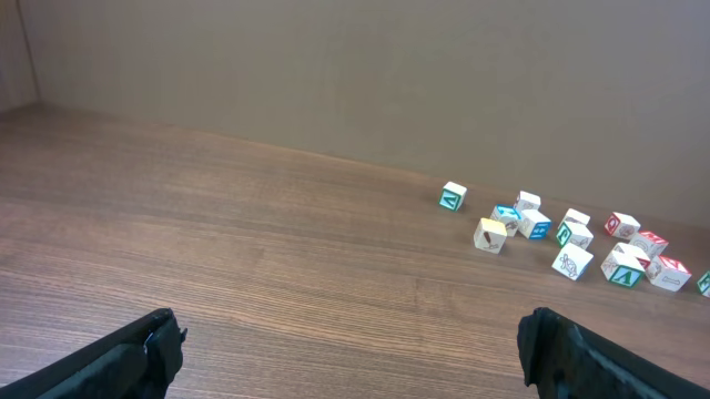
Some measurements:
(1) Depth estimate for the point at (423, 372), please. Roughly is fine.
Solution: around 287 mm
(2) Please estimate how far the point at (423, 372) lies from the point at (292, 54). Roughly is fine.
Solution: around 474 mm
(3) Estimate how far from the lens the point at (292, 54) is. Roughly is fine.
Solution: around 552 mm
